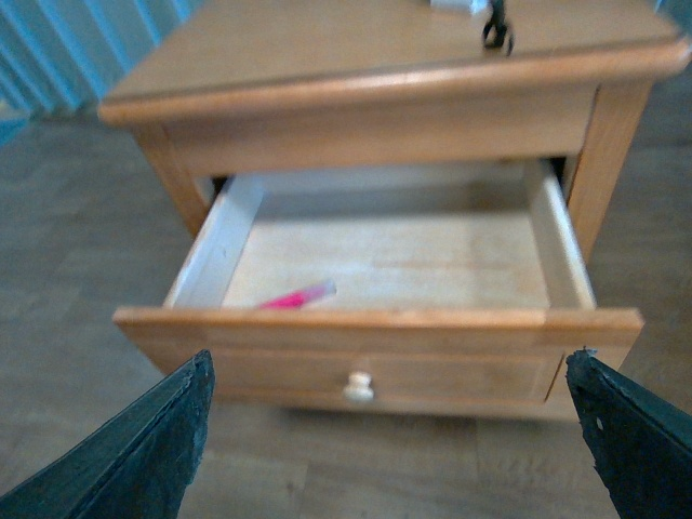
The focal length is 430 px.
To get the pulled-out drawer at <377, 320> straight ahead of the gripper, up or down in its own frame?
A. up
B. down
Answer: B.
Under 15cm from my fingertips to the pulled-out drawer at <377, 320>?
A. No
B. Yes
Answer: A.
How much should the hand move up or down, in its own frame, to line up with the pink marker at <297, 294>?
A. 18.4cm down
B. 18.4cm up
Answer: A.
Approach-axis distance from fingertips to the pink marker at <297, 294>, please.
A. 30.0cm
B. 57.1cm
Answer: A.
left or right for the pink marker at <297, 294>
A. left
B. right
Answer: A.
